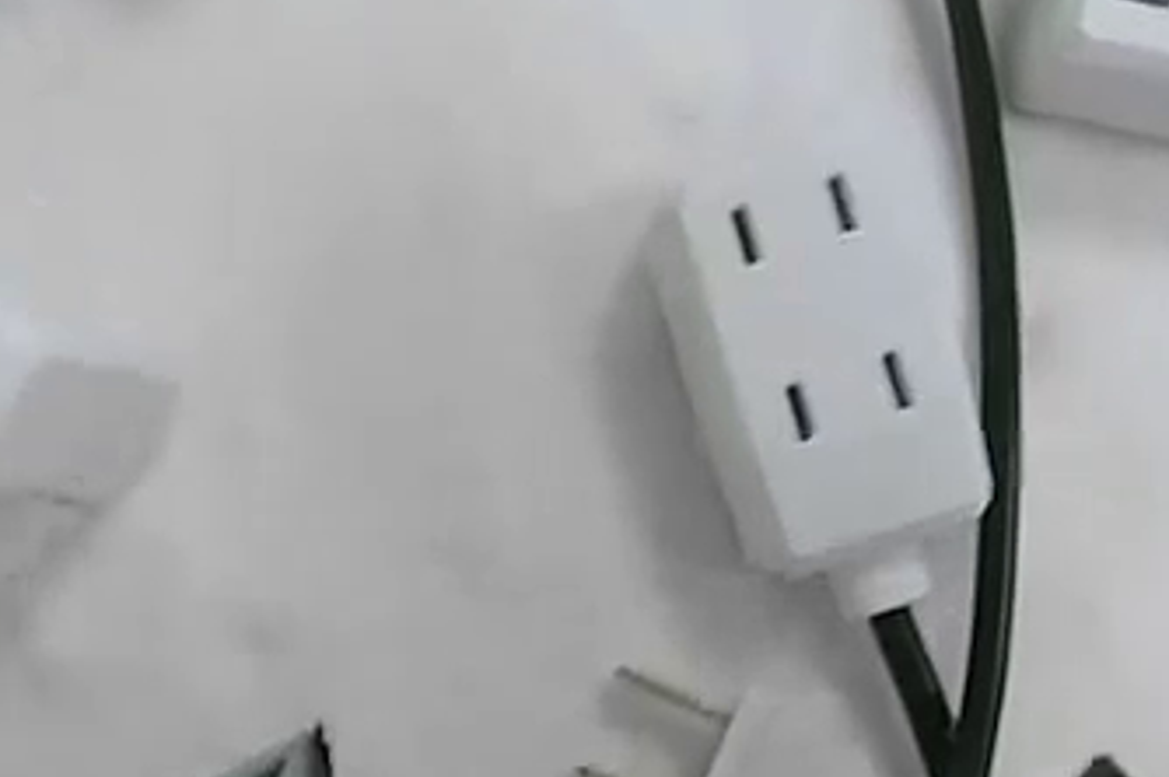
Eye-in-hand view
Suppose the white rectangular plastic outlet block at 820,362 got nudged directly away from the white connected plug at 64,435. Would it move to the right or left in the image?
A) right B) left
Answer: A) right
For the white connected plug to come early in a sideways sweep across the picture, which side should the sweep start on, right or left?
A) left B) right
Answer: A) left
